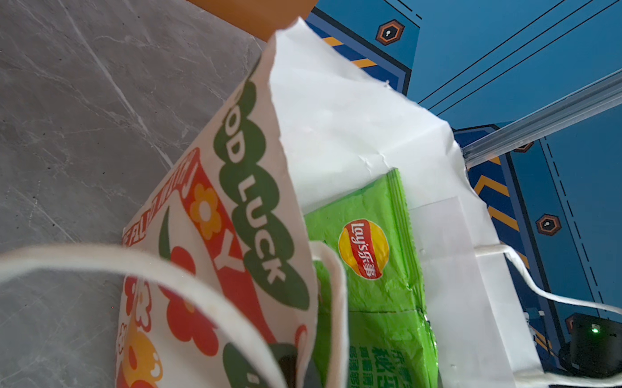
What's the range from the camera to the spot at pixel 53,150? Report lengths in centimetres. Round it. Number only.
28
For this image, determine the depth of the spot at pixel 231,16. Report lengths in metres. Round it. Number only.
0.47
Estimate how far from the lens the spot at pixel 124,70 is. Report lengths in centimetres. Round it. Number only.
34
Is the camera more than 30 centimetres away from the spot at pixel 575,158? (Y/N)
Y.
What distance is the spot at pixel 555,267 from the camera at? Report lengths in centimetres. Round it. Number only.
66
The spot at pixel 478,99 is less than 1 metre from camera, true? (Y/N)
Y.
